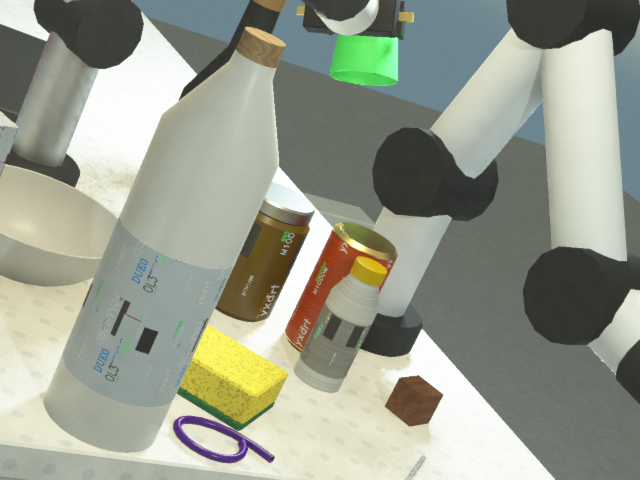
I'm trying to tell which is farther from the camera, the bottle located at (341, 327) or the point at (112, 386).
the bottle located at (341, 327)
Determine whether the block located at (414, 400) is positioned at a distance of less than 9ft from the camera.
yes
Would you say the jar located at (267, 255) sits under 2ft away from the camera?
no
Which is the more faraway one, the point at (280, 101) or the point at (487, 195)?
the point at (280, 101)
